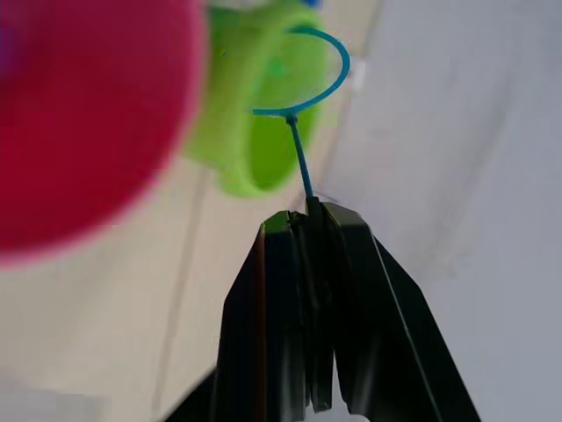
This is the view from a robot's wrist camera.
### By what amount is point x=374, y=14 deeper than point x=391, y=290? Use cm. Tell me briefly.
In this image, point x=374, y=14 is behind point x=391, y=290 by roughly 47.1 cm.

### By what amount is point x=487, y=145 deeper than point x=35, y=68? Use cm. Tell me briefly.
In this image, point x=487, y=145 is behind point x=35, y=68 by roughly 40.4 cm.

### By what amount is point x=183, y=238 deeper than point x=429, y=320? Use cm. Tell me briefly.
In this image, point x=183, y=238 is behind point x=429, y=320 by roughly 23.9 cm.

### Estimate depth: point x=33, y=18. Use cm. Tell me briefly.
Point x=33, y=18 has a depth from the camera of 14.7 cm.

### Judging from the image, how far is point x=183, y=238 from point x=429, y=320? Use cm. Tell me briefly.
As the crow flies, point x=183, y=238 to point x=429, y=320 is 26.3 cm.

